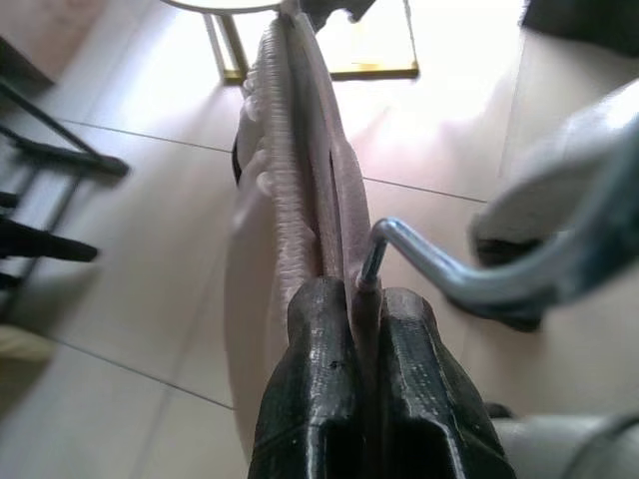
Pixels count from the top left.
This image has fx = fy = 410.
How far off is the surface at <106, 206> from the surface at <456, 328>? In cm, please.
88.8 cm
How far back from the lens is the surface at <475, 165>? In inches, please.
35.5 in
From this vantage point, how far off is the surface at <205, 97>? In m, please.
1.077 m
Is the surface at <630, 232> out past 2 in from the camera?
yes
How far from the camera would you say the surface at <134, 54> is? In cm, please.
119.9 cm
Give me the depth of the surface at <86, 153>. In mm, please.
1004 mm
